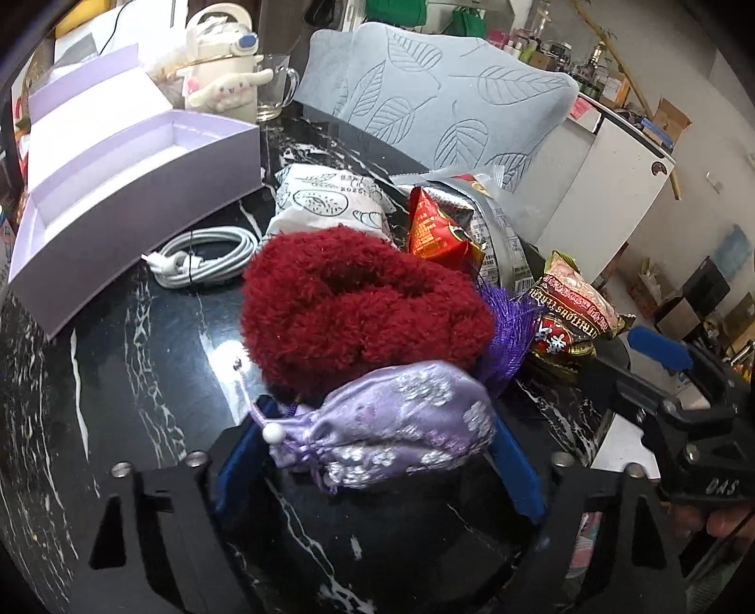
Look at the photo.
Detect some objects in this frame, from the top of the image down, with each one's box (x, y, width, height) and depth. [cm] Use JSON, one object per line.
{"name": "clear glass mug", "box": [256, 54, 44, 69], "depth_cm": 31.7}
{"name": "white snack packet", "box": [265, 163, 128, 80], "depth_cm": 13.5}
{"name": "red snack packet", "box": [408, 187, 77, 89], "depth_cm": 14.3}
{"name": "dark red fuzzy cloth", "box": [241, 226, 253, 170], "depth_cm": 10.1}
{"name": "coiled white cable", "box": [142, 226, 117, 64], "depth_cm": 13.7}
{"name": "brown candy packet", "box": [527, 251, 108, 129], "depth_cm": 12.2}
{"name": "purple tassel", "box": [477, 282, 65, 114], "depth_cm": 11.3}

